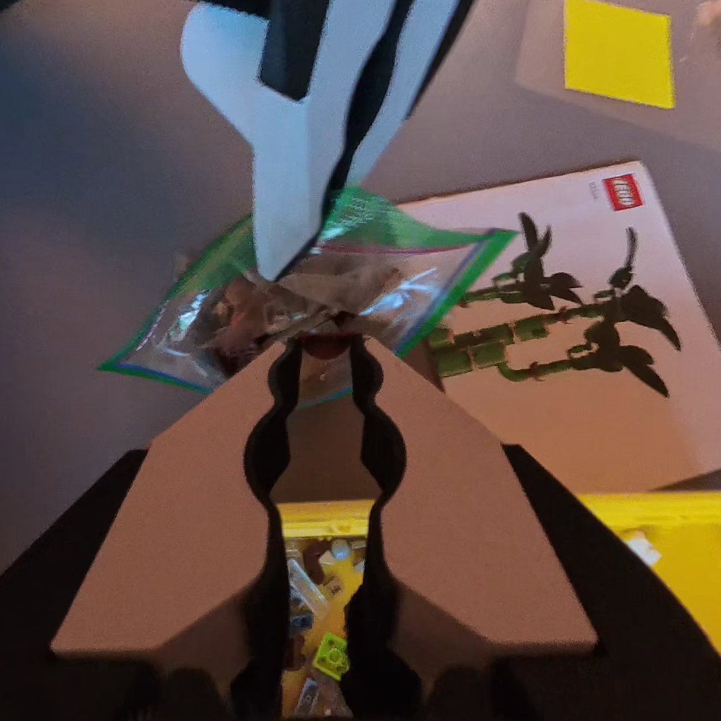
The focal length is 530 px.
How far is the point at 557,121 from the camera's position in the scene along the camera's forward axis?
366 mm

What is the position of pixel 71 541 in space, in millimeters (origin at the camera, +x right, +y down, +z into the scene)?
(-43, 27, 74)

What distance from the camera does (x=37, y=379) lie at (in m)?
0.260

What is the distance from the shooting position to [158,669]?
2.34 inches

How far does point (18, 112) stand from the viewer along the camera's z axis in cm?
30.0

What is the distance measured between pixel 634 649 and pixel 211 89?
0.553 ft

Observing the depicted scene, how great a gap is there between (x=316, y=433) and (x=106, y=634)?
216 millimetres

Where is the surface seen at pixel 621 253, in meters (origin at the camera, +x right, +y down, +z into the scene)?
(0.159, -0.064, 0.343)

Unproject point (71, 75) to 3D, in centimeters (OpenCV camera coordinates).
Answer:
(-17.1, -16.5, 31.3)

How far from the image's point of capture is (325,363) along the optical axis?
15.6cm

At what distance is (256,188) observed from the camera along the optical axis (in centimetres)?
15.6

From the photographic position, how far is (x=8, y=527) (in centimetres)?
23.8

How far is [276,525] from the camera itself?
0.078 m

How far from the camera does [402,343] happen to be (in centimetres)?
19.6
